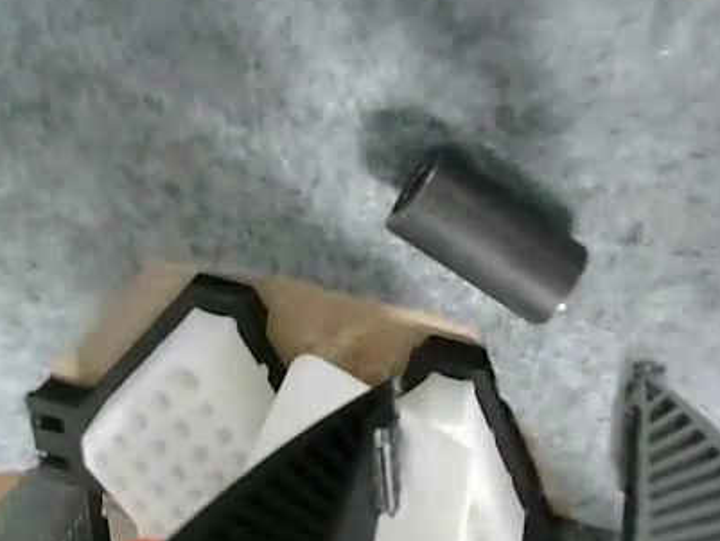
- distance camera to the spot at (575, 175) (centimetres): 15
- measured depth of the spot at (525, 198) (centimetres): 15
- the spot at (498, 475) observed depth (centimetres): 18
